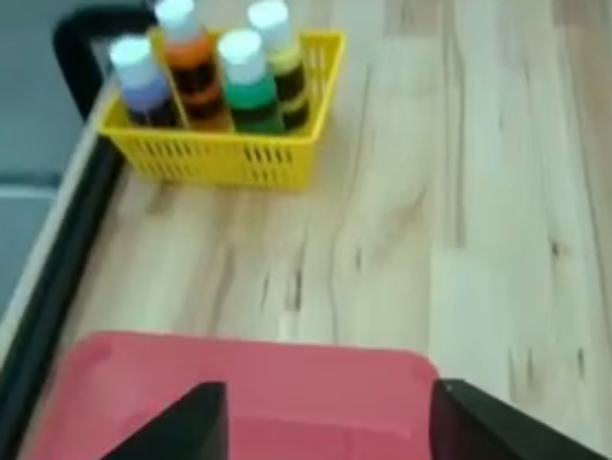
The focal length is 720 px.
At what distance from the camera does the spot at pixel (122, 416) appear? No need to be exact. 39 cm or so.
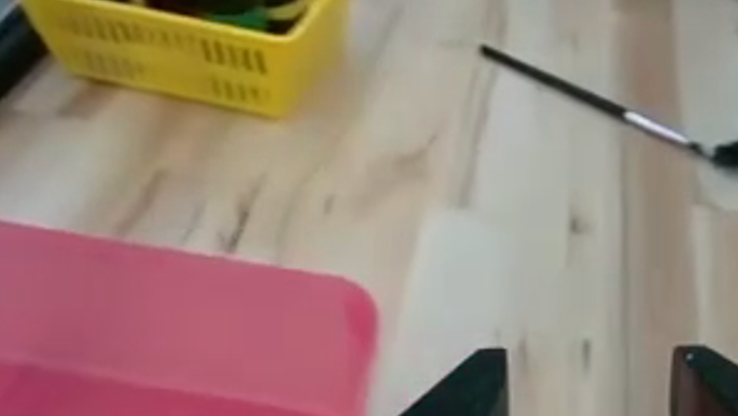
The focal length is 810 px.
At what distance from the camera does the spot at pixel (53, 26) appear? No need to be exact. 45 cm or so.
